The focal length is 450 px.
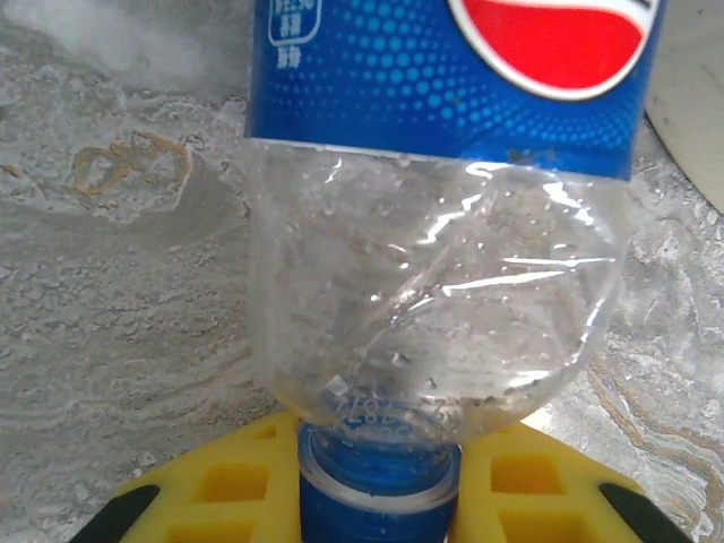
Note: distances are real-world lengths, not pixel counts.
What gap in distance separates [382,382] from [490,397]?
0.017 m

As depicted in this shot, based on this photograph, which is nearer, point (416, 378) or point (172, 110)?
point (416, 378)

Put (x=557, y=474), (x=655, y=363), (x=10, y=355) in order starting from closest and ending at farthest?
(x=557, y=474), (x=10, y=355), (x=655, y=363)

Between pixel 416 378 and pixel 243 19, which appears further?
pixel 243 19

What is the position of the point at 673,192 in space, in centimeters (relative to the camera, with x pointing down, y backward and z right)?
(-2.1, -11.9, 8.3)

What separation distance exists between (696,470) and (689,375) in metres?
0.031

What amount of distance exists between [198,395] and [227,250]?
3.1 centimetres

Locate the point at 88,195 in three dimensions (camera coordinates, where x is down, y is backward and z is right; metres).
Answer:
(-0.015, -0.084, -0.053)

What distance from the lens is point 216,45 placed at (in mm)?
87

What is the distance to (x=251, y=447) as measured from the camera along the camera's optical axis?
0.244 feet

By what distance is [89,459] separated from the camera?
9.0 centimetres

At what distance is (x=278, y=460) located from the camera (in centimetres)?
7.0

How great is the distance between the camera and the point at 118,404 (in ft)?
0.295

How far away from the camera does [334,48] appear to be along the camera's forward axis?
5.6 cm

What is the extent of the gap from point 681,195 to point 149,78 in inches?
5.24

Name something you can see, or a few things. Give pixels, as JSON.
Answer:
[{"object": "clear plastic bottle", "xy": [430, 294]}]

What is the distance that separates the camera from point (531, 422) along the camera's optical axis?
0.116 metres

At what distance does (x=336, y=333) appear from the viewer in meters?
0.068
